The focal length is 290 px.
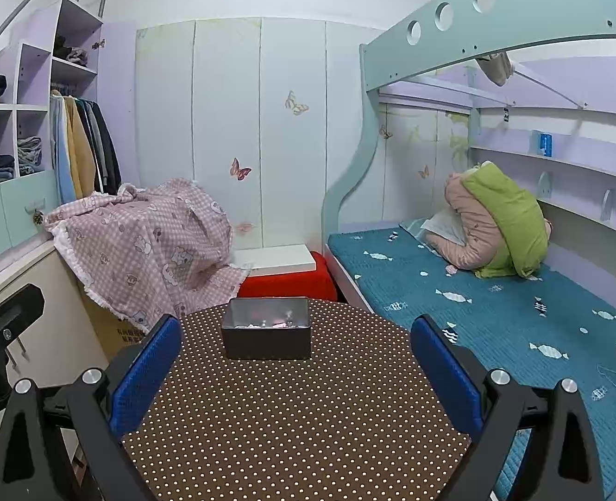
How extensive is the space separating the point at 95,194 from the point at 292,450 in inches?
49.99

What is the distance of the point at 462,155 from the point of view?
1822mm

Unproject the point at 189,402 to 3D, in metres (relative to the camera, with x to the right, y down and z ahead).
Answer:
(-0.171, 0.226, 0.352)

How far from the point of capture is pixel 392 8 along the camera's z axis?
1.354 meters

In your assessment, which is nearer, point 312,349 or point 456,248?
point 312,349

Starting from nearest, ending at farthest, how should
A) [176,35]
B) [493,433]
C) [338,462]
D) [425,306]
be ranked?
[493,433]
[338,462]
[425,306]
[176,35]

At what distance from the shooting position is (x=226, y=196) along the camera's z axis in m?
1.633

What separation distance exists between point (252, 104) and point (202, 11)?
720 mm

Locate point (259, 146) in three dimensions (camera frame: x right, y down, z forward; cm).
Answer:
(-28.1, -60.0, 156.6)

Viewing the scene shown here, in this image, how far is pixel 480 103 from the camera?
1.602 meters

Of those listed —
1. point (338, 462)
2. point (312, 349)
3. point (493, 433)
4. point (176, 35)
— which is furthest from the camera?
point (176, 35)

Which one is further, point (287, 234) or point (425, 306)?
point (287, 234)

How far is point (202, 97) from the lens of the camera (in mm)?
1386

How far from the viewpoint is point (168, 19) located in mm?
1135

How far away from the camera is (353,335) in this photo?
51.0 centimetres

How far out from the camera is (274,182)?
1.662 meters

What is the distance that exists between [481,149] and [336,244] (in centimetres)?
126.9

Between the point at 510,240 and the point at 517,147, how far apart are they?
71.8cm

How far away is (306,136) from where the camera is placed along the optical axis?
1.596 metres

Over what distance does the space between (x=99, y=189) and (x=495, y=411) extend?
5.177ft

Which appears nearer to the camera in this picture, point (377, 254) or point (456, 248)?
point (456, 248)

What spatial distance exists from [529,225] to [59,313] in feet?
6.893

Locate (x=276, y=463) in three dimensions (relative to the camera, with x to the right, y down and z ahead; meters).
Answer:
(-0.034, 0.255, 0.271)
